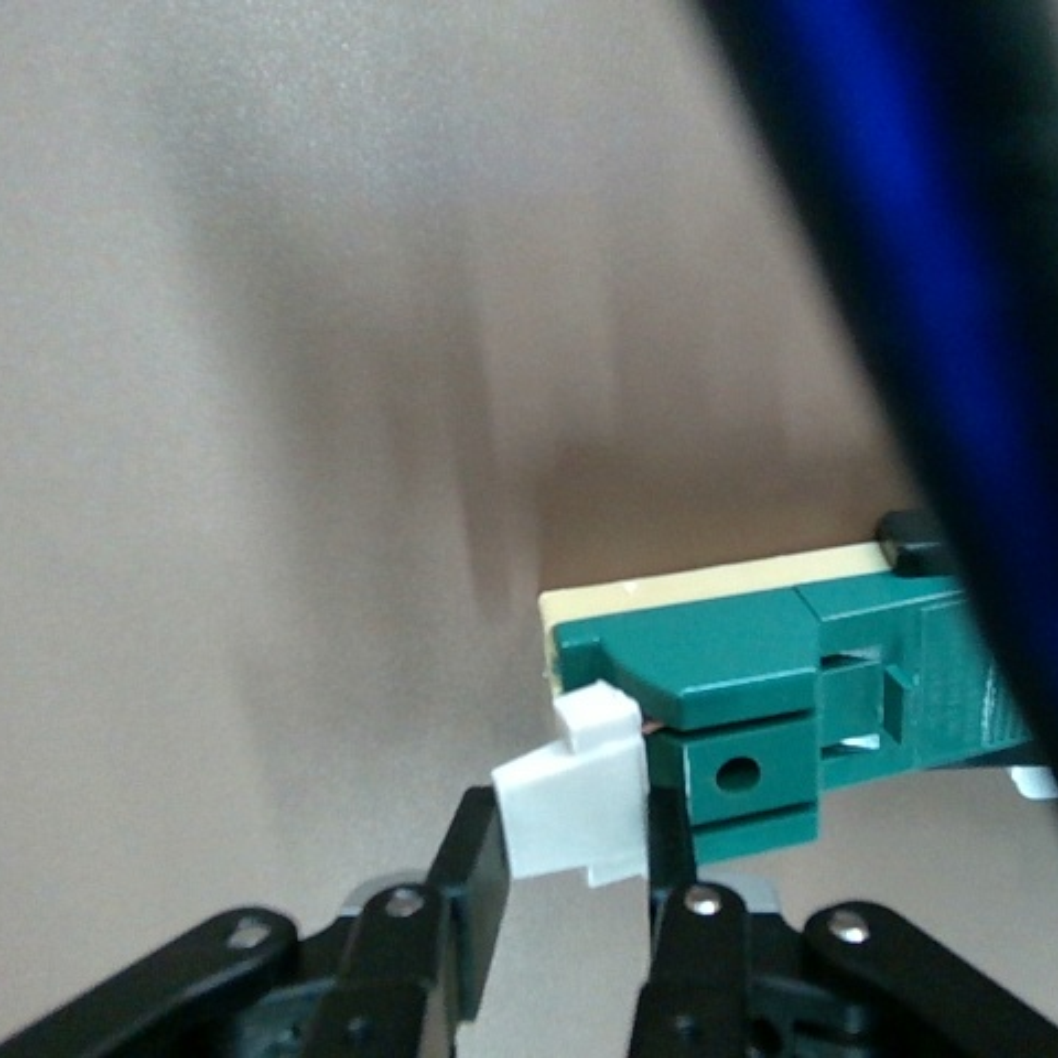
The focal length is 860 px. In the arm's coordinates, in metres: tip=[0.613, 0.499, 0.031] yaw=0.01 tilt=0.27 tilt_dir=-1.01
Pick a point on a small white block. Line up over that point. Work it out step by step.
Small white block: pixel (571, 787)
Going straight down, the gripper lands at: (572, 842)
Gap right in the image: about 0.000 m
Gap up in the image: about 0.020 m
Image right, in the arm's axes = (cos(yaw), sin(yaw)) = (cos(0.01), sin(0.01)) = (1.000, 0.010)
Image up, in the arm's axes = (-sin(yaw), cos(yaw)) = (-0.010, 1.000)
Move = gap right * image right + gap up * image up = 0.000 * (1.000, 0.010) + 0.020 * (-0.010, 1.000) = (0.000, 0.020) m
Goal = tip + move = (0.613, 0.499) + (0.000, 0.020) = (0.613, 0.519) m
Distance to move = sqrt(0.000^2 + 0.020^2) = 0.02000 m
Already lined up (within 0.02 m)? 0.02000 >= 0.02, so no
